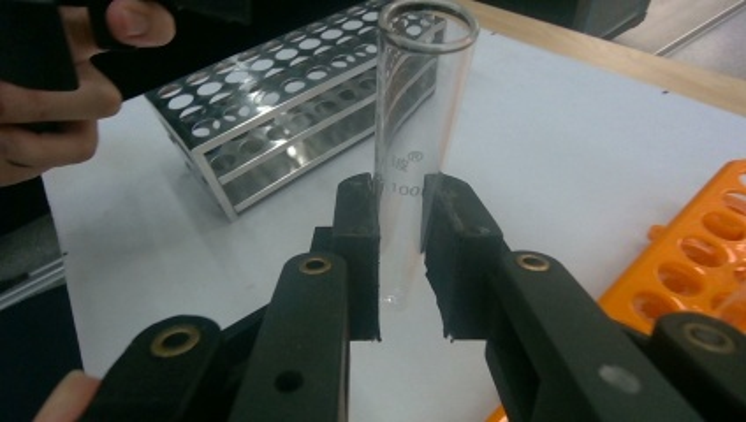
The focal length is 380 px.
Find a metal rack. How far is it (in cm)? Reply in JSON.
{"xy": [291, 97], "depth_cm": 27.2}
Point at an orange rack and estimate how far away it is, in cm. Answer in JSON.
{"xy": [702, 255], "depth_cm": 18.2}
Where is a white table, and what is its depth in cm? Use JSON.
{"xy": [563, 150], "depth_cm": 31.1}
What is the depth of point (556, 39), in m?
0.477
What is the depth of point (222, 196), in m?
0.277
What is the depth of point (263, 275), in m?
0.260
